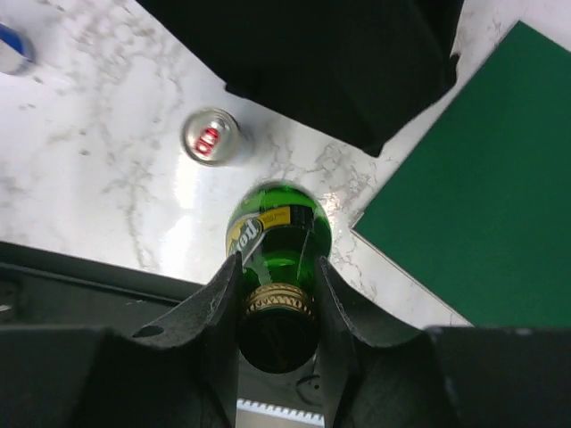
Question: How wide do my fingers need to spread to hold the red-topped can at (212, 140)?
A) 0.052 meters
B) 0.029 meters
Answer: A) 0.052 meters

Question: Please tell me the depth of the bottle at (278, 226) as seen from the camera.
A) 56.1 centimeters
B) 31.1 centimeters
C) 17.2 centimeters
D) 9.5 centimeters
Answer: C) 17.2 centimeters

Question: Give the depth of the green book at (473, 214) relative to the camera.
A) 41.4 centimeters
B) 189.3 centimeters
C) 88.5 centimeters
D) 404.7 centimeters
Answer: A) 41.4 centimeters

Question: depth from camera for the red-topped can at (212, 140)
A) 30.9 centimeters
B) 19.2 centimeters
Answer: A) 30.9 centimeters

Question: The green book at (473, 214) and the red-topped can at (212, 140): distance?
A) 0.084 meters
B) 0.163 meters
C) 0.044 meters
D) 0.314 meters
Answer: D) 0.314 meters

